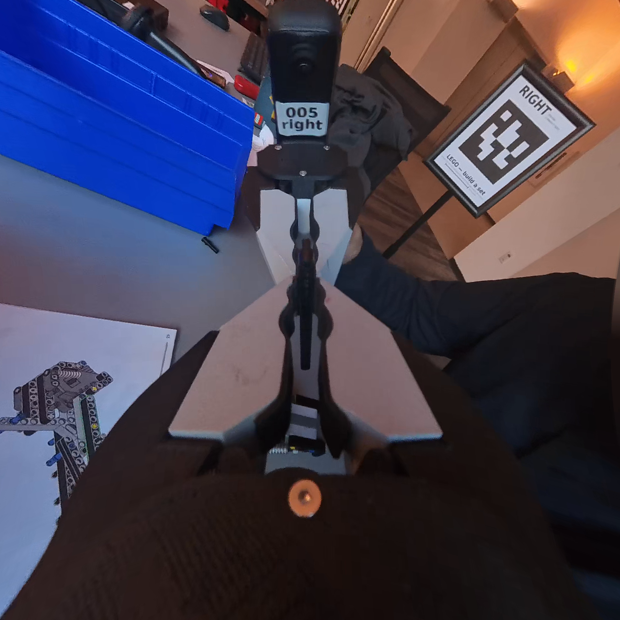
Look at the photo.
What distance is the point at 81,191 from the camera at?
A. 155 millimetres
B. 82 millimetres
C. 296 millimetres
C
Give the depth of the stand @ 506,143 relative to the camera.
A. 765 millimetres
B. 1526 millimetres
C. 192 millimetres
D. 383 millimetres
A
Depth of the small black pin @ 210,244 from the viewer?
A. 582 millimetres
B. 341 millimetres
B
Depth to the blue bin @ 103,118, please.
A. 881 millimetres
B. 239 millimetres
C. 459 millimetres
D. 124 millimetres
B
